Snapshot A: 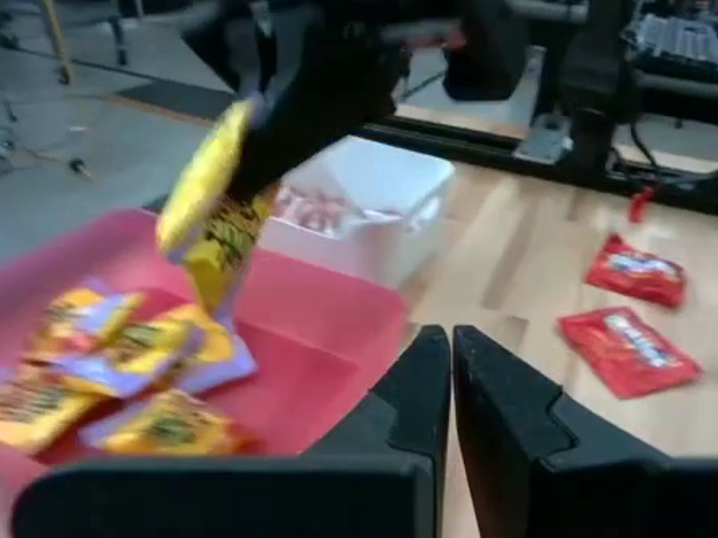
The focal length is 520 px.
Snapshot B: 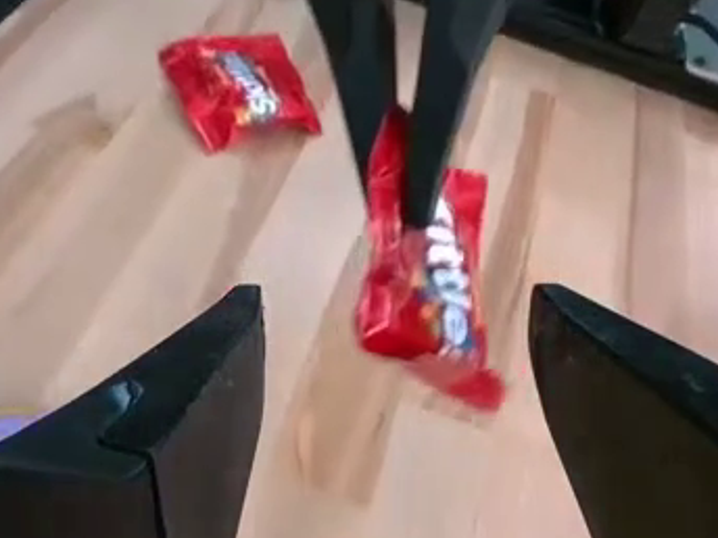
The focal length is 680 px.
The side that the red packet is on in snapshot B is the left.
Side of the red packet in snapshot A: right.
